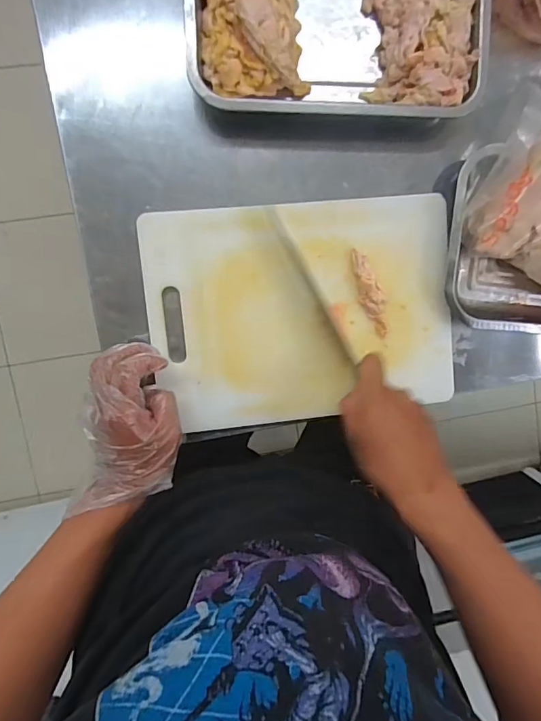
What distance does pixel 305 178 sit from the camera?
50.7 cm

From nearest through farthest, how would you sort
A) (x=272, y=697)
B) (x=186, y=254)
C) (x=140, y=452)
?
(x=272, y=697)
(x=140, y=452)
(x=186, y=254)

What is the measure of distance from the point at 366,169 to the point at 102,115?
0.295m

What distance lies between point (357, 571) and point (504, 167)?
414mm

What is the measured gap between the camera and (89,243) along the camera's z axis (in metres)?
0.498

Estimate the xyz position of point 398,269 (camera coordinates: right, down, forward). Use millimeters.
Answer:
(149, -107, 519)

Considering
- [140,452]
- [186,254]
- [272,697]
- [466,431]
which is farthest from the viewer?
[466,431]

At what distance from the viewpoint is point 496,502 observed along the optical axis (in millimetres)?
1401

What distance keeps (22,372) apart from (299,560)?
1300 millimetres

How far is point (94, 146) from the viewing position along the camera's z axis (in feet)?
1.554

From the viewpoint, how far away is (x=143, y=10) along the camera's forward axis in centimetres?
46.1

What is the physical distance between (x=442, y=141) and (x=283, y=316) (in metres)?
0.290

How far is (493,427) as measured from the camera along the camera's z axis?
156.3 centimetres

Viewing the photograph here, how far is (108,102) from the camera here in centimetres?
47.6

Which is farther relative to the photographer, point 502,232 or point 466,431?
point 466,431

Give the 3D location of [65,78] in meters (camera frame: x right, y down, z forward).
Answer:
(-0.214, -0.295, 0.468)

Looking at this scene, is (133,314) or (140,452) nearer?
(140,452)

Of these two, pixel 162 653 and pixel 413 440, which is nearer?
pixel 162 653

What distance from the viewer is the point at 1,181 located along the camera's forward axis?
1281 mm

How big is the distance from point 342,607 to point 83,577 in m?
0.232

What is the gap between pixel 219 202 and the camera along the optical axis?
502 millimetres

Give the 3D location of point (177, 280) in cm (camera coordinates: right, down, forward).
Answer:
(-10.2, -8.9, 50.4)

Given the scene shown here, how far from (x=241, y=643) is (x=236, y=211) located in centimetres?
39.1
